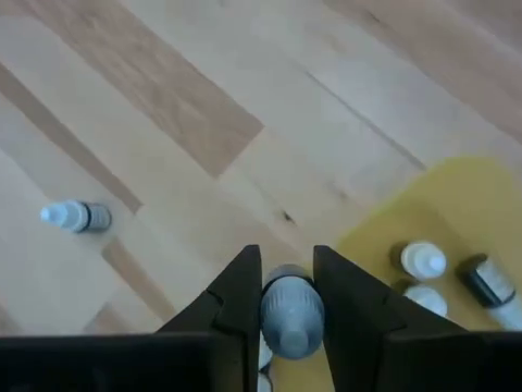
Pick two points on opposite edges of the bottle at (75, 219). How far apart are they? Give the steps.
Physical span: about 1.8 cm
Edge pixels: (75, 200), (75, 232)
Apparent span = 232 - 200 = 32 px
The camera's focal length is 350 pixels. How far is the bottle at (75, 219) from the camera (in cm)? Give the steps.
Depth = focal length * physical span / apparent span = 350 * 1.8 / 32 = 19.7 cm
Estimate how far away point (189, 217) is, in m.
0.225
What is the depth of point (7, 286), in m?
0.239
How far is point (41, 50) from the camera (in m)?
0.257
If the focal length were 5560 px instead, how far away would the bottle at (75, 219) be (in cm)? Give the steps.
Depth = focal length * physical span / apparent span = 5560 * 1.8 / 32 = 312.8 cm
